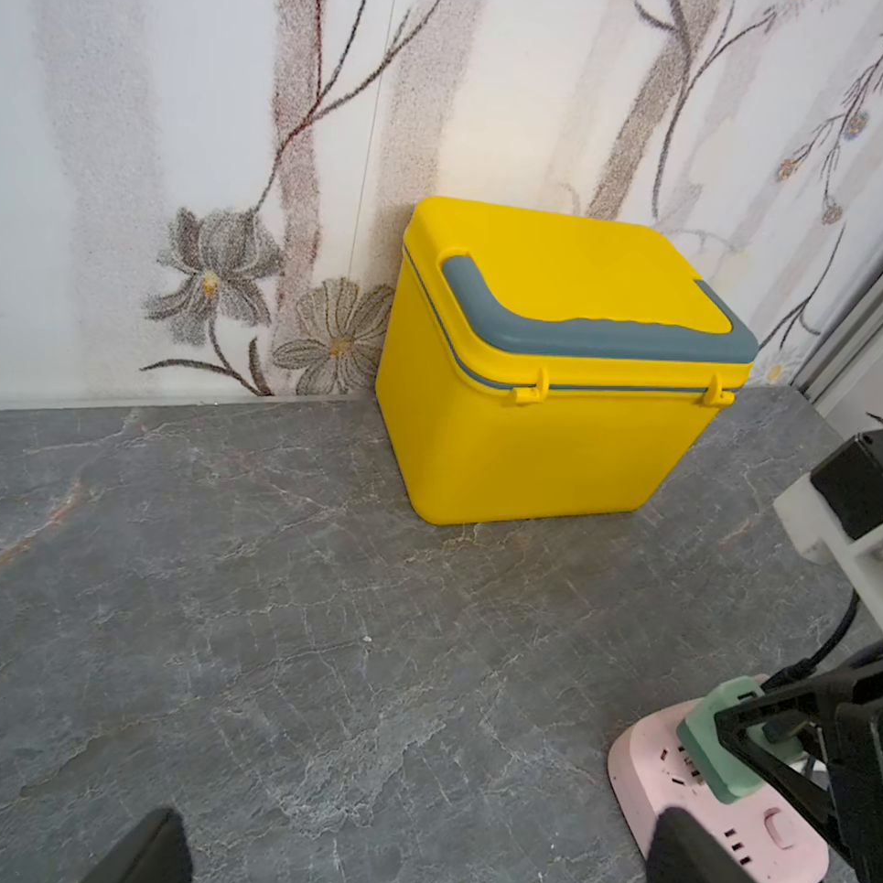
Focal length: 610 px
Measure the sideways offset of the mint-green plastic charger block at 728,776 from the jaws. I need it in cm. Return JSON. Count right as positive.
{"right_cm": 15.3}

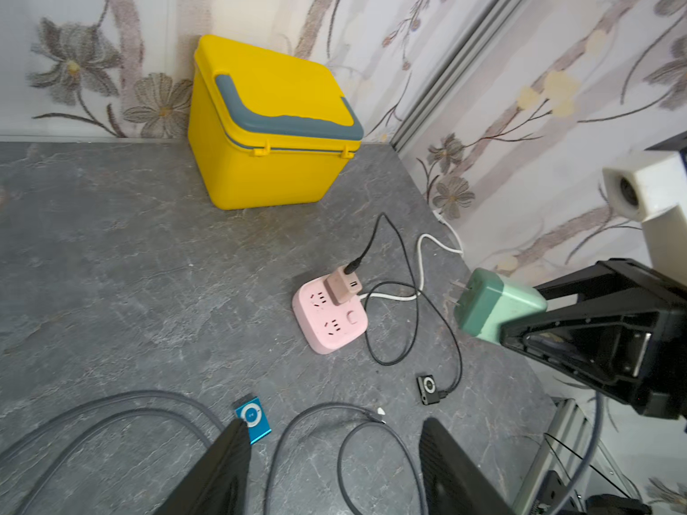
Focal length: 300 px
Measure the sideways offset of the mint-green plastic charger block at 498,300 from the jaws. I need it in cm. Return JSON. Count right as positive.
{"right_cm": 10.8}

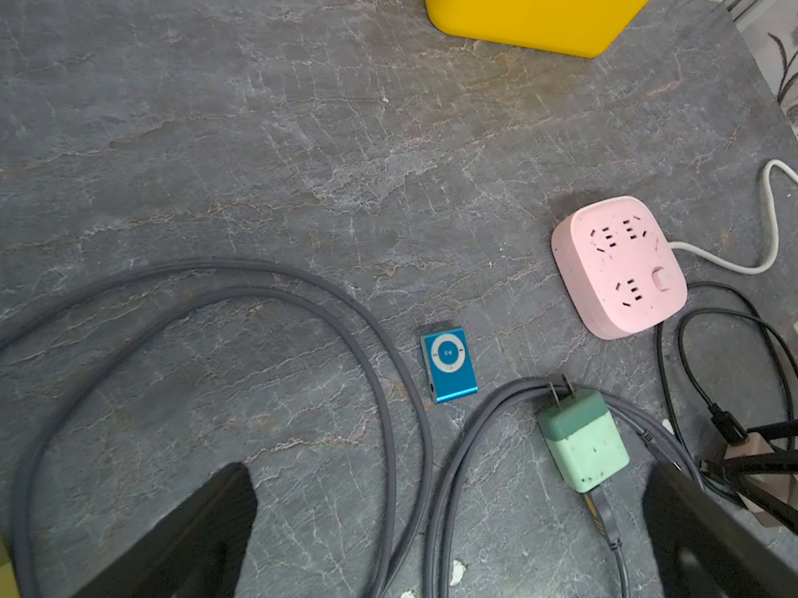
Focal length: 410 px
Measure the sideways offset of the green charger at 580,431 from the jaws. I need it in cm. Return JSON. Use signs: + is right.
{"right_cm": 8.4}

